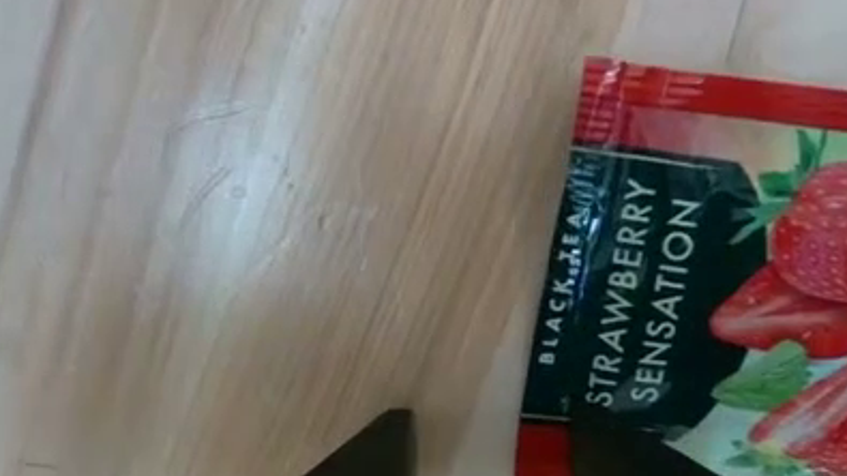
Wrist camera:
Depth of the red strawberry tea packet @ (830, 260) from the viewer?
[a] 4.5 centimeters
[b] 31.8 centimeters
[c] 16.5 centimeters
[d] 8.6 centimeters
d
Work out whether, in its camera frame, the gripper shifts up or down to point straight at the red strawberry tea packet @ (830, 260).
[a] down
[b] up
b
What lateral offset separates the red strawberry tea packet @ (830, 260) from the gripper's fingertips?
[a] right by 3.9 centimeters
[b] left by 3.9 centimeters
a
